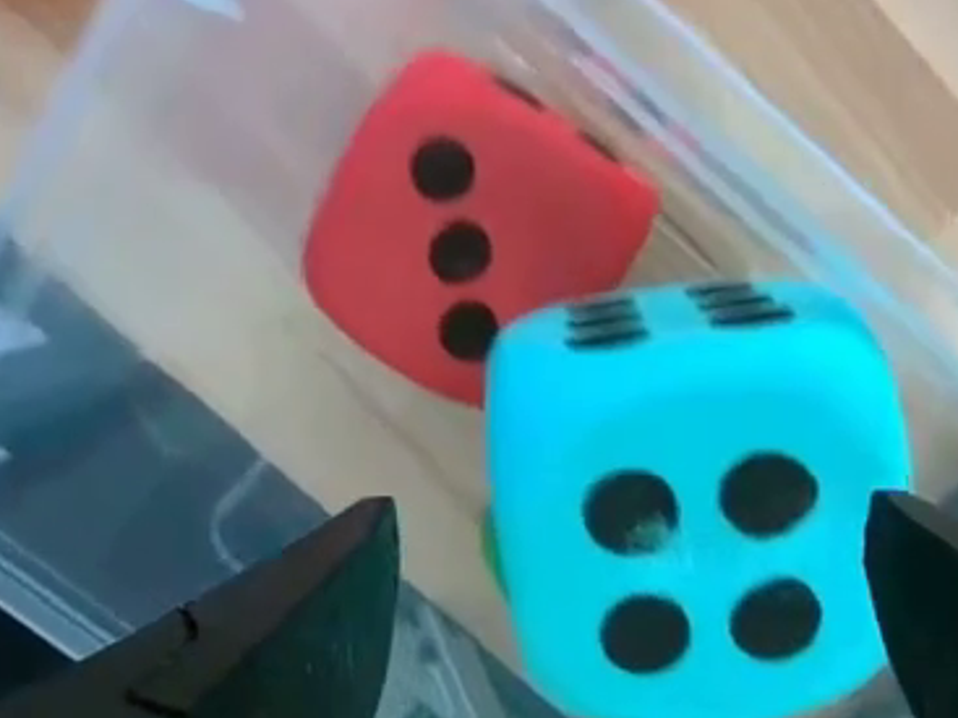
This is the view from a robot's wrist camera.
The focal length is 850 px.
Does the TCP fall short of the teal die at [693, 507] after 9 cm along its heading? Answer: no
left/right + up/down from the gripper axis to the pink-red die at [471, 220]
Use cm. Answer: Move 3.7 cm to the left and 2.1 cm up.
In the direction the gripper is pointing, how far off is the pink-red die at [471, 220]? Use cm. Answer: 12.8 cm or so.
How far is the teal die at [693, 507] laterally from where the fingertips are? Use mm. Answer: Close to 12 mm to the right.
